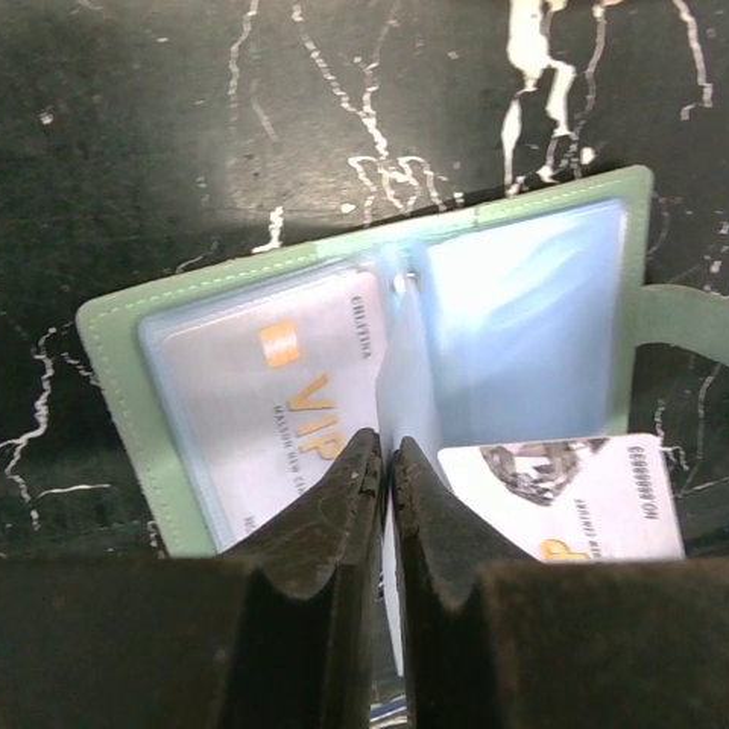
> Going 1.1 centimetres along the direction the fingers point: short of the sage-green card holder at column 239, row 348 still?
yes
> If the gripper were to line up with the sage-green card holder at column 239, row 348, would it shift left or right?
Going by the photo, left.
